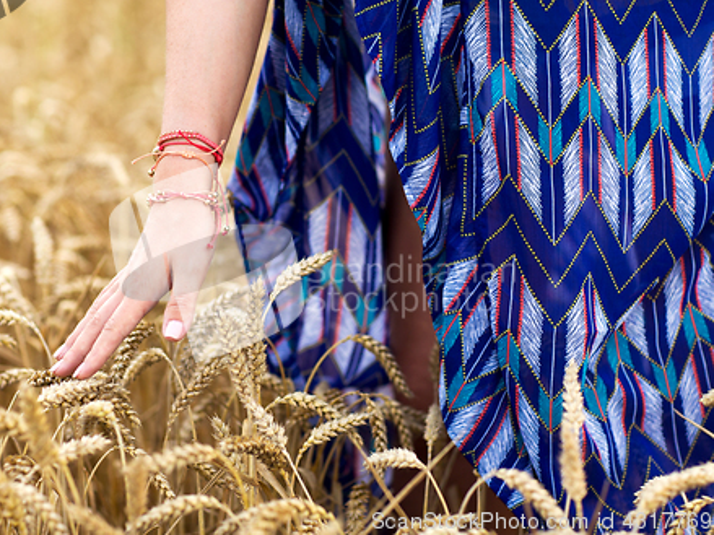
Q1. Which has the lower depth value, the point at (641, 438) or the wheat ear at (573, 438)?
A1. Closer: the wheat ear at (573, 438)

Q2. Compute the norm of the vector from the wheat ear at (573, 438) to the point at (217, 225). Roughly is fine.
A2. Approximately 35 centimeters.

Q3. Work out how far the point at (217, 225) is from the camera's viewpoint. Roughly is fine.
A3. Looks like 72 centimeters.

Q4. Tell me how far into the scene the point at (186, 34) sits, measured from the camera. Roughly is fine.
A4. It's 70 centimeters away.

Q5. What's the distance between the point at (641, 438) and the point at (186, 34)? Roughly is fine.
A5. About 53 centimeters.

